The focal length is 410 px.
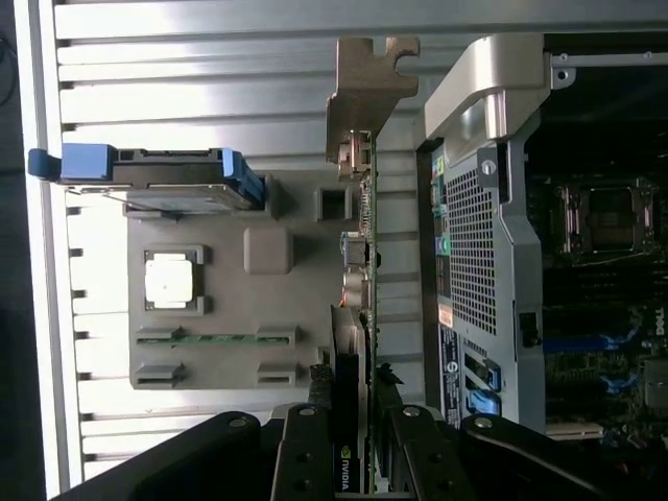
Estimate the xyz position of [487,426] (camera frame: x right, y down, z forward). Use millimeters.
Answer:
(38, 42, 99)

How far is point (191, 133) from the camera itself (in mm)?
394

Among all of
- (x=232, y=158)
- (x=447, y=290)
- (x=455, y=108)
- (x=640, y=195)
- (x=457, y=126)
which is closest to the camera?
(x=232, y=158)

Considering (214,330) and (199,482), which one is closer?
(199,482)

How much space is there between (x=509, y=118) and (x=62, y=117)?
1.315 feet

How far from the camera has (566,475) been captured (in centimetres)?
8.0

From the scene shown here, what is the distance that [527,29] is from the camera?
40.1 cm

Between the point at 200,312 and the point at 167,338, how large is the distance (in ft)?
0.119

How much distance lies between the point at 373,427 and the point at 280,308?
0.885 ft

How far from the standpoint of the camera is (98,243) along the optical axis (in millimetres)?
395

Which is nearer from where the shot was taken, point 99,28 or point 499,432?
point 499,432

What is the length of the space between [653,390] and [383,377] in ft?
1.277

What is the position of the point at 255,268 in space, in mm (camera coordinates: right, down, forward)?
(-48, 8, 251)

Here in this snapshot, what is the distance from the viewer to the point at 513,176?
246mm

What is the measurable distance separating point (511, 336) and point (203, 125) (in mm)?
326

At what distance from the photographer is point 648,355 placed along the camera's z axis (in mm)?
389

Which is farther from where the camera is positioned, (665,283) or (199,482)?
(665,283)

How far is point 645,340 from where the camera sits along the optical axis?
389 mm

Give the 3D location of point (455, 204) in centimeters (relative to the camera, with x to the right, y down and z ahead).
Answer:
(9.7, -4.1, 32.5)

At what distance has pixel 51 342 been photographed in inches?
15.47

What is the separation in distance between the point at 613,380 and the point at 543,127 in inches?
9.74

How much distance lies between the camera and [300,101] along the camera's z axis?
1.296 ft

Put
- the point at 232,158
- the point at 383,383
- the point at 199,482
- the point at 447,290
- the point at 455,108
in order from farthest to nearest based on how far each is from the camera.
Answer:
the point at 447,290
the point at 455,108
the point at 232,158
the point at 383,383
the point at 199,482
